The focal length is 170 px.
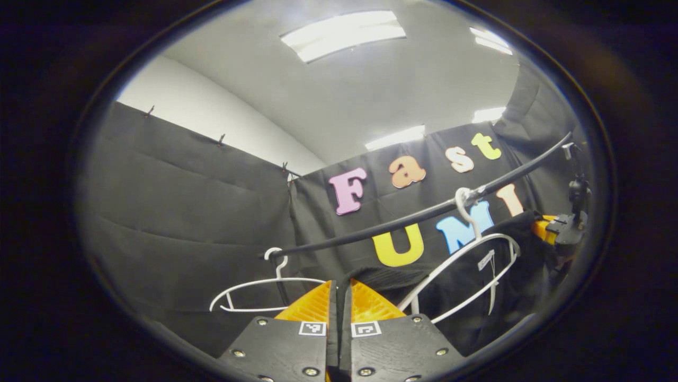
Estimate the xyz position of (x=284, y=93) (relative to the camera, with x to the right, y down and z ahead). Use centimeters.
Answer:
(-71.4, -148.9, 178.0)

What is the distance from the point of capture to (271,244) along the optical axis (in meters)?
0.979

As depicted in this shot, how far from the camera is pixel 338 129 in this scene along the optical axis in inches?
102.98

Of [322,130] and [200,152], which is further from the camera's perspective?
[322,130]

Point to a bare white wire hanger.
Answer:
[265, 292]

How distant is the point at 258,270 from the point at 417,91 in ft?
9.572

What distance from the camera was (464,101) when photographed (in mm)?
1831

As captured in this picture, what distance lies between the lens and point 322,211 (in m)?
1.249

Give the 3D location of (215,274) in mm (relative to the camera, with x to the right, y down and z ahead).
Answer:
(-579, 429, 554)

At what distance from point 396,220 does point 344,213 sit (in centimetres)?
89.8

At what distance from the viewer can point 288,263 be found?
3.359 ft

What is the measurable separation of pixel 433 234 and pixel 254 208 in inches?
45.26

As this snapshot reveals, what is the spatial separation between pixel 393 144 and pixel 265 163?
3.560 ft

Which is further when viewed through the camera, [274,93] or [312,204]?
[274,93]

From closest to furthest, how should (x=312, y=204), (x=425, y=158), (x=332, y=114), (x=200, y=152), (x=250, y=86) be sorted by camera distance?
1. (x=200, y=152)
2. (x=425, y=158)
3. (x=312, y=204)
4. (x=250, y=86)
5. (x=332, y=114)

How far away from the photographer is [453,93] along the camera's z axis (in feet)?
5.747

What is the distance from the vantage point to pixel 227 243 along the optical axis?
2.346 ft

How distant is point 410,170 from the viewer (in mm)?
1122
